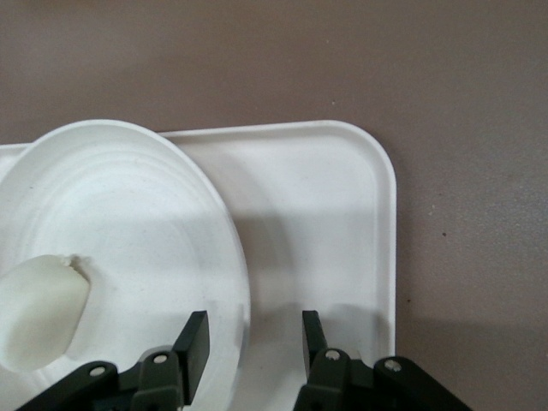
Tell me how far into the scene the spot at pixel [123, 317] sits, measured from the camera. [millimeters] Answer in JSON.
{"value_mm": 202}
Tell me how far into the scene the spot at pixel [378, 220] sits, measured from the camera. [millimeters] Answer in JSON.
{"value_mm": 161}
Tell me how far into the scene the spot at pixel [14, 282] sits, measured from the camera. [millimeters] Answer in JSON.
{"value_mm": 182}
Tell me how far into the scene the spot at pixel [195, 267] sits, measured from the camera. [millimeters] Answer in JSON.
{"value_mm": 189}
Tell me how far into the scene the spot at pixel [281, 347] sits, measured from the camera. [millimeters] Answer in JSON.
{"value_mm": 173}
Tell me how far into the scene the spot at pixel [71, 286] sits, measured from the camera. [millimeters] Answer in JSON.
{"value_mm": 198}
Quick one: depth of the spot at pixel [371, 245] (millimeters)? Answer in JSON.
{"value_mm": 162}
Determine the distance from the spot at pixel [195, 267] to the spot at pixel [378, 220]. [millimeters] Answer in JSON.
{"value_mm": 104}
